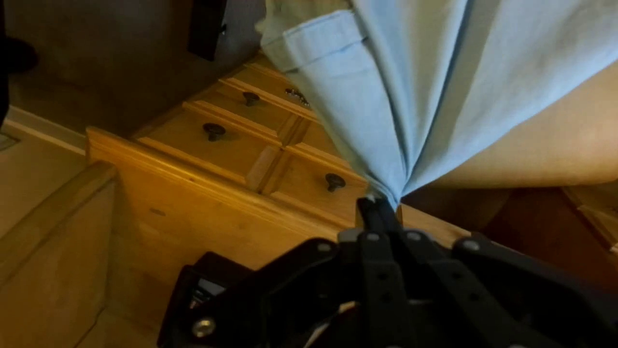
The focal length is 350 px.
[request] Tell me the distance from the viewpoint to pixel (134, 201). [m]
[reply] about 0.434 m
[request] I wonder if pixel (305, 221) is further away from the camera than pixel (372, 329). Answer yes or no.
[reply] yes
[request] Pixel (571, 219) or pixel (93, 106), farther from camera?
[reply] pixel (93, 106)
